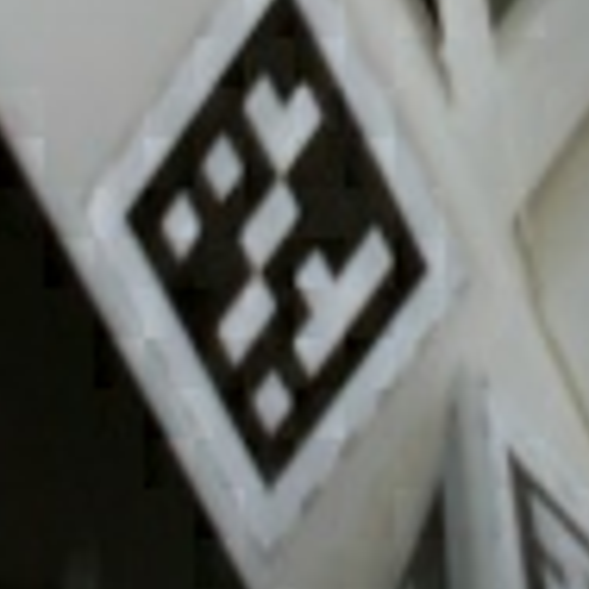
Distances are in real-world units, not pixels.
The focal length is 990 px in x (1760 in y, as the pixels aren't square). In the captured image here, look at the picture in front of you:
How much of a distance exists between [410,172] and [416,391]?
12mm

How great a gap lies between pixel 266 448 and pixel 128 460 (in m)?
0.118

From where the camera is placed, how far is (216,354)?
3.68 inches

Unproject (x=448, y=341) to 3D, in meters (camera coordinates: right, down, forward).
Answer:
(0.014, 0.003, 0.091)

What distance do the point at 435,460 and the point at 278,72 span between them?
2.4 cm

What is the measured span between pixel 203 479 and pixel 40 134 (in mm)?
23

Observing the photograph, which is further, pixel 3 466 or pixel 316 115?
pixel 3 466

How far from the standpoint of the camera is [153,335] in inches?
3.69

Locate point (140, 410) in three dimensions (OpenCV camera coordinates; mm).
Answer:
(-30, 13, 206)

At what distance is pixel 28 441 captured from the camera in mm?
206

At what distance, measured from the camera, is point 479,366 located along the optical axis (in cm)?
9.1

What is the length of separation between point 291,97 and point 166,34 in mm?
11

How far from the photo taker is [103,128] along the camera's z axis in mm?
91

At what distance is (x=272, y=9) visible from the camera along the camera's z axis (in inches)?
3.43

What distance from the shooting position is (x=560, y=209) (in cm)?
9.2

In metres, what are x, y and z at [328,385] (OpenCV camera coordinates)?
(0.003, 0.005, 0.093)

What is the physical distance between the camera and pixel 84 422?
206 mm

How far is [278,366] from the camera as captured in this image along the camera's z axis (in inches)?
3.66

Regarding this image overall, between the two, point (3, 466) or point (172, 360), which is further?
point (3, 466)
